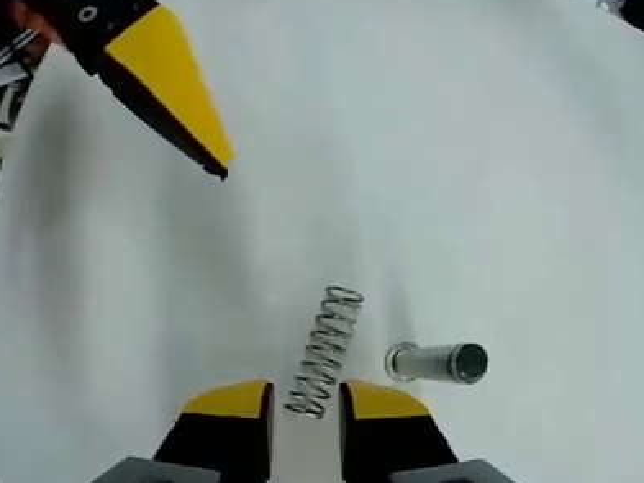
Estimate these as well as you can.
Prompt: Compare the depth of pixel 238,347 and pixel 100,64. Which is farther?
Response: pixel 238,347

Prompt: I'd like the distance from the camera to pixel 557,302.
Response: 15.2 centimetres

Prompt: what is distance of pixel 464,452 to the camera
Response: 12.4 centimetres

Prompt: I want to know how far pixel 254,313 is from the camera.
Response: 13.9 centimetres

Prompt: For this image, determine the depth of pixel 40,257.
Response: 13.5 centimetres

